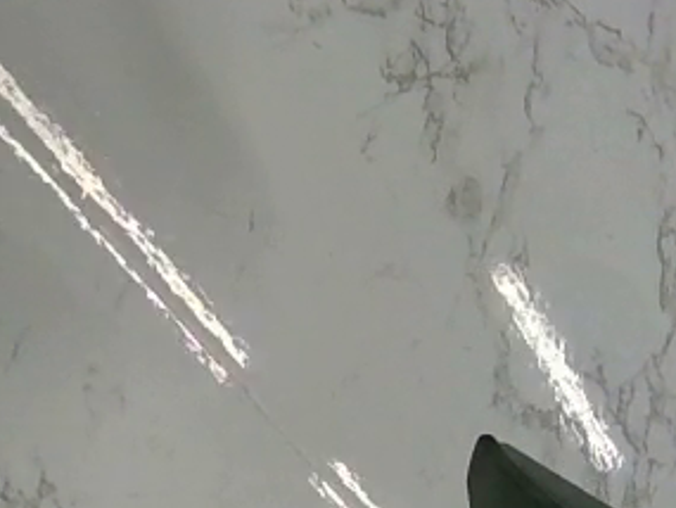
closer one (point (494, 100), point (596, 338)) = Point (494, 100)
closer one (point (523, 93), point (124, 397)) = Point (124, 397)
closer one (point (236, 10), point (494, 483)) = Point (494, 483)
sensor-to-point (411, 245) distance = 25 centimetres
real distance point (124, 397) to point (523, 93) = 14 centimetres
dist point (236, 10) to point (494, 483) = 12 centimetres
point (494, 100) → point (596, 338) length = 9 centimetres
